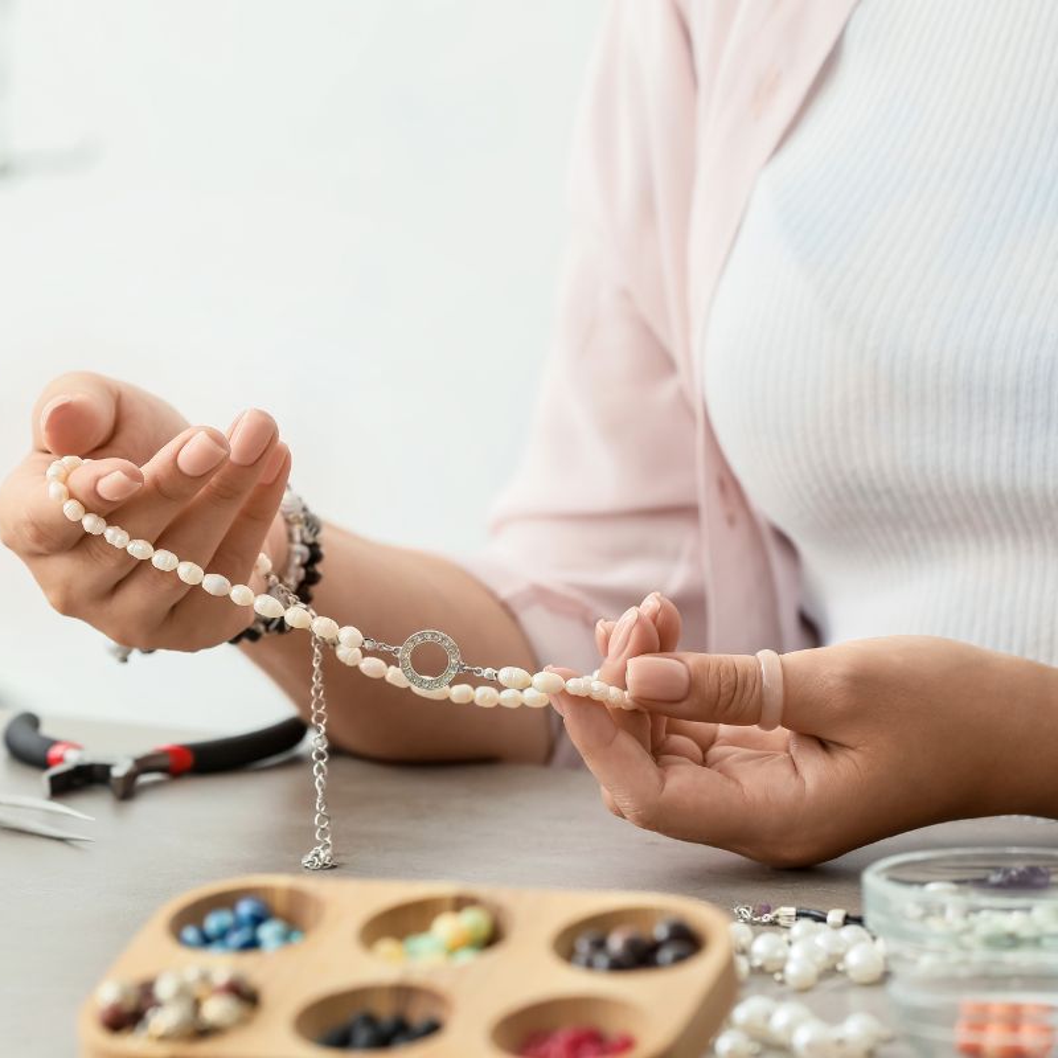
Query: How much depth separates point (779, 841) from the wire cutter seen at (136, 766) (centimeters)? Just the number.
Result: 15.6
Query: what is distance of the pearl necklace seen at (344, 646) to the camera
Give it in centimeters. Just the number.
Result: 95.2
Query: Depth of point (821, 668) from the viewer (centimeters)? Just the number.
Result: 88.7
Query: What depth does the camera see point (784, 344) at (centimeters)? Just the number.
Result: 114.2
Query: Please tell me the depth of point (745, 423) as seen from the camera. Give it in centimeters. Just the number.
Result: 116.0
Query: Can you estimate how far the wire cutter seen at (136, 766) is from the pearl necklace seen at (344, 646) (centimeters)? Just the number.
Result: 14.7
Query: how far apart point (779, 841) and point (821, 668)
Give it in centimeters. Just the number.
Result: 6.5
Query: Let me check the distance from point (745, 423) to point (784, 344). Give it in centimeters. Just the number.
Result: 4.1
